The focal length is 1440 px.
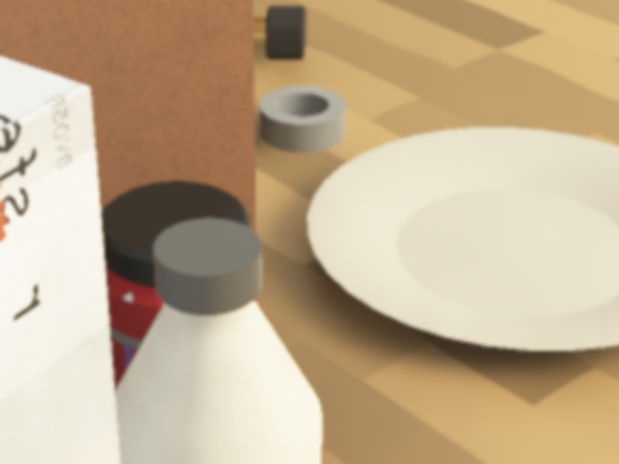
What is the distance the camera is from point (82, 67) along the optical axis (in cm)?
59.9

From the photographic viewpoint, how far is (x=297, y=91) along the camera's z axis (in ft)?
2.905

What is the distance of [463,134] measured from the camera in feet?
2.762

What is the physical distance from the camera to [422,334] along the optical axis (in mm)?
702

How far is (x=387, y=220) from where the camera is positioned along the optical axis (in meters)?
0.780

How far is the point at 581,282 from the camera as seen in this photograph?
735mm

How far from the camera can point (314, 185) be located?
32.46 inches
